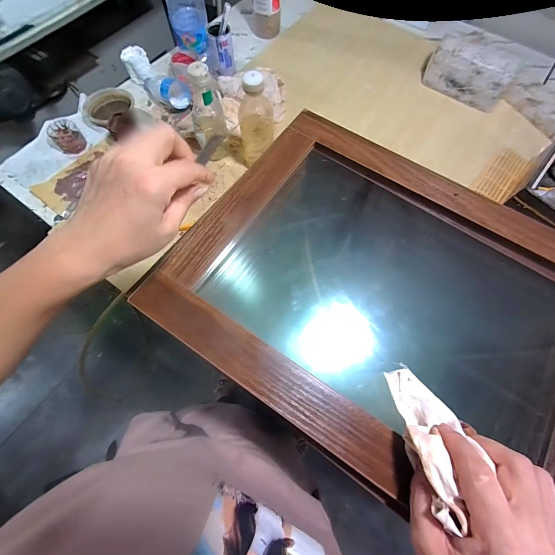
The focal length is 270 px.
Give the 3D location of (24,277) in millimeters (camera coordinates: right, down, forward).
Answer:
(-190, 0, 202)

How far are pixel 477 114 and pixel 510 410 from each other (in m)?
0.851

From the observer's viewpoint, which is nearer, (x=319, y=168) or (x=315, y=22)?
(x=319, y=168)

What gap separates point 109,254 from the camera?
0.688ft

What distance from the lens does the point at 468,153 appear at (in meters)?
0.741

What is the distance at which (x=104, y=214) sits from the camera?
0.203 meters

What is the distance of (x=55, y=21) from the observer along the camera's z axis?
2.901 feet

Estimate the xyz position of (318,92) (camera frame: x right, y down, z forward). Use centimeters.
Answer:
(12.2, -55.2, 80.2)

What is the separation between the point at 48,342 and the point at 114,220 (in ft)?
5.239

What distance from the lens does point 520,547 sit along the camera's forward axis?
6.26 inches

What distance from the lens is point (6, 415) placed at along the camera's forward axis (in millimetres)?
1315

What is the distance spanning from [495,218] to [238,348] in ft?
1.129

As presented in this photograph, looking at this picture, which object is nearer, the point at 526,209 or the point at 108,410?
the point at 526,209

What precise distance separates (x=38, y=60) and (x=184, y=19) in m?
0.602

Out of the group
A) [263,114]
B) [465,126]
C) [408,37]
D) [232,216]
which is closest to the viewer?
[232,216]

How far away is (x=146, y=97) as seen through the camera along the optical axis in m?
0.798

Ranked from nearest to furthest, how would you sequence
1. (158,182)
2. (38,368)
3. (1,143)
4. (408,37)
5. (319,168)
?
(158,182)
(319,168)
(408,37)
(1,143)
(38,368)

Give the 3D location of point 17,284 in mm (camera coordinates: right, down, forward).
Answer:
(-194, 5, 201)

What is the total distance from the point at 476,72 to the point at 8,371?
112.5 centimetres

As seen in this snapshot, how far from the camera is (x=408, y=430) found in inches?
8.64

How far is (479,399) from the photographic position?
35.6 cm

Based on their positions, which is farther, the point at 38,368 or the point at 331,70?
the point at 38,368

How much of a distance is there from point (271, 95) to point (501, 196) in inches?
25.06
